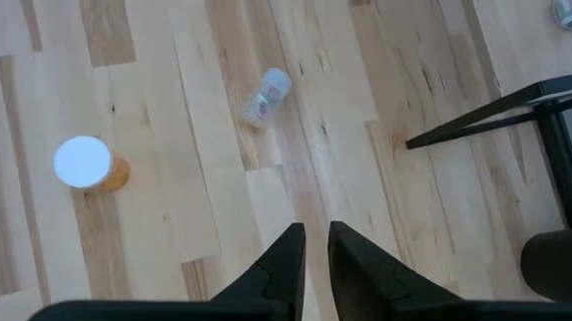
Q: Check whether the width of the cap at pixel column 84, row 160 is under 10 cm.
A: Yes.
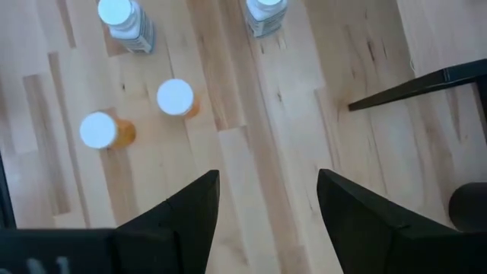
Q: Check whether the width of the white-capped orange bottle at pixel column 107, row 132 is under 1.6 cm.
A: No.
